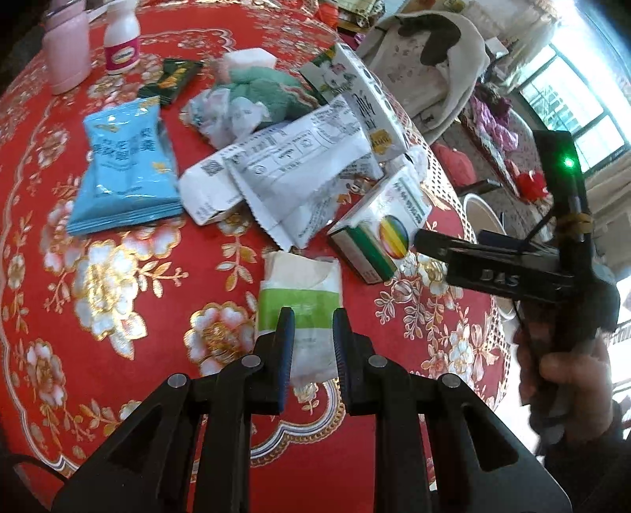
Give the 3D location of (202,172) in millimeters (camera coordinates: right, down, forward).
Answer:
(-74, -57, 144)

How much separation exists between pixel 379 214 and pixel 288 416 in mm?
153

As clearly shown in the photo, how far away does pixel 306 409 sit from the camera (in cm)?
13.7

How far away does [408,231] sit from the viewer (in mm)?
177

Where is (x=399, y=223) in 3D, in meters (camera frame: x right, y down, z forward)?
(0.066, -0.026, 0.175)

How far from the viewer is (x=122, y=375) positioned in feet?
0.336

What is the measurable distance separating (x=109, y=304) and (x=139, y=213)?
0.063 metres

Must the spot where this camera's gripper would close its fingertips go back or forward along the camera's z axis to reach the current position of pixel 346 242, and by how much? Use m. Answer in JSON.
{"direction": "forward", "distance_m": 0.039}

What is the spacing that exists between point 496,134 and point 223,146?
9.106 ft

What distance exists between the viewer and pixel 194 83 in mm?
195

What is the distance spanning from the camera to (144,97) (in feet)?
0.489

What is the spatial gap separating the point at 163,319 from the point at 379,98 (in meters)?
0.233

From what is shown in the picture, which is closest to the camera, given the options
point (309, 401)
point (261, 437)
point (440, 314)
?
point (261, 437)

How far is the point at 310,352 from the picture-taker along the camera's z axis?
0.390ft

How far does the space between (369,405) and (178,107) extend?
0.268 m

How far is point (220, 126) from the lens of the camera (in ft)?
0.508

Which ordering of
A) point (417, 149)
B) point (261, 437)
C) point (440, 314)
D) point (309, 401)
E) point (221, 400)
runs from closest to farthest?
point (221, 400) < point (261, 437) < point (309, 401) < point (440, 314) < point (417, 149)

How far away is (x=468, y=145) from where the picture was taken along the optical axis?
186.8 cm

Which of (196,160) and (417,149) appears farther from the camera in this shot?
(417,149)

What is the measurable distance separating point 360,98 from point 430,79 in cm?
67.5

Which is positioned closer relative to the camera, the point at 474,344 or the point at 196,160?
the point at 196,160

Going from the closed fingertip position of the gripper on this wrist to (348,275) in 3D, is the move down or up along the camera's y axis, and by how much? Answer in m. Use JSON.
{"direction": "up", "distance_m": 0.021}

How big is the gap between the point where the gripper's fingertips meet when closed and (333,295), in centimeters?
2.0

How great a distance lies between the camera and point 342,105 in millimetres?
170

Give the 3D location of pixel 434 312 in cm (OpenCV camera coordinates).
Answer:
(11.4, 5.1, 20.4)

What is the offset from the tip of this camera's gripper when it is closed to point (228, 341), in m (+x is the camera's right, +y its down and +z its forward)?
(-0.051, 0.016, 0.007)

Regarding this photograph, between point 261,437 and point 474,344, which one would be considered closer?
point 261,437
